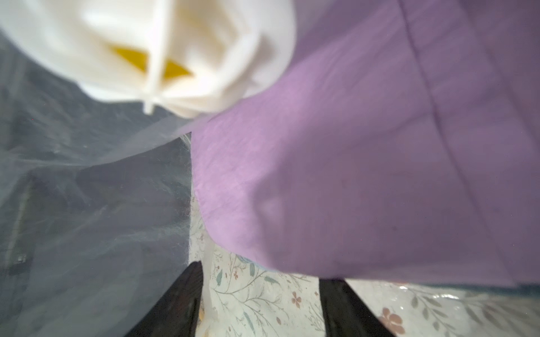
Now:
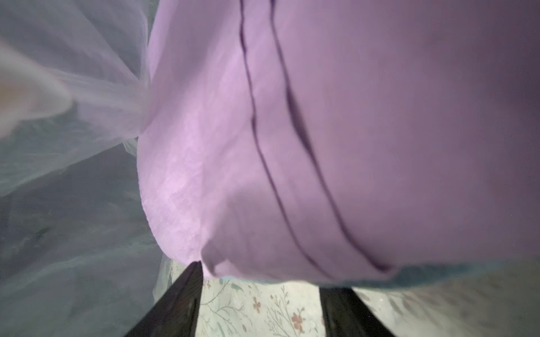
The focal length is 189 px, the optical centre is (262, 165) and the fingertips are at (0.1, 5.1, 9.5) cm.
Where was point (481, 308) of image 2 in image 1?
out of view
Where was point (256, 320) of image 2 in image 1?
[294, 314]
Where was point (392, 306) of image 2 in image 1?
[468, 314]
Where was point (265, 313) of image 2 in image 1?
[306, 308]
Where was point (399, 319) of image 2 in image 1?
[477, 328]
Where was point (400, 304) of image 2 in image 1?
[479, 313]
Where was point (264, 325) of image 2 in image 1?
[304, 320]
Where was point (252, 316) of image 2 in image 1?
[289, 310]
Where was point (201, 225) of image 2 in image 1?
[281, 215]
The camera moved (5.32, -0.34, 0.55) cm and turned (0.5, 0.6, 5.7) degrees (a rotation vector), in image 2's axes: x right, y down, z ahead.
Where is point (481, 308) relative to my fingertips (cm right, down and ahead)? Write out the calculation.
In image 1: out of view, so can't triangulate
Depth ≈ 7.9 cm
Right of the camera ≈ 9.1 cm
Down from the camera ≈ 5.6 cm
Offset = (right, down, depth) - fingertips = (9.1, 5.6, 7.9) - (0.1, 5.1, 9.5) = (9.0, 0.5, -1.6) cm
Would the fingertips close on that exact spot? no
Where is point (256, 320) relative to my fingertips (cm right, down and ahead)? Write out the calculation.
In image 1: (294, 314)
Lens distortion: small
Without the rotation = (294, 314) rotated by (-0.5, -0.6, -5.7) degrees = (307, 313)
Shift in x = 307 - 256 = 51 px
Pixels from centre = 307 - 262 = 45 px
Depth = (focal length * move right - pixels from centre * move ahead) / shift = (189 * 5.32 - 45 * 0.55) / 51 = (1005.48 - 24.75) / 51 = 980.73 / 51 = 19.2 cm
Right of the camera ≈ -0.6 cm
Down from the camera ≈ 14.7 cm
Offset = (right, down, depth) - fingertips = (-0.6, 14.7, 19.2) - (0.1, 5.1, 9.5) = (-0.7, 9.6, 9.7) cm
Would the fingertips close on that exact spot? no
